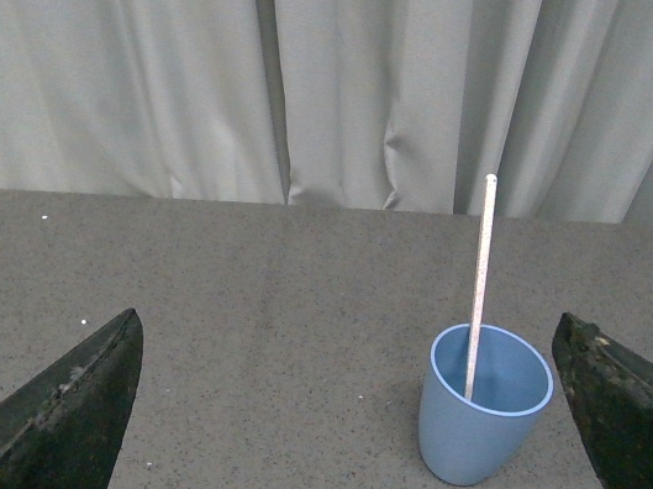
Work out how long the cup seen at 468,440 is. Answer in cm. 11.6 cm
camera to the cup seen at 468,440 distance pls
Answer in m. 0.319 m
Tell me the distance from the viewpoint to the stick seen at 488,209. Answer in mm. 311 mm
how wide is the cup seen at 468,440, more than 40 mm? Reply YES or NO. YES
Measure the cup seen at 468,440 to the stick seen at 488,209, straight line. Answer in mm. 150 mm
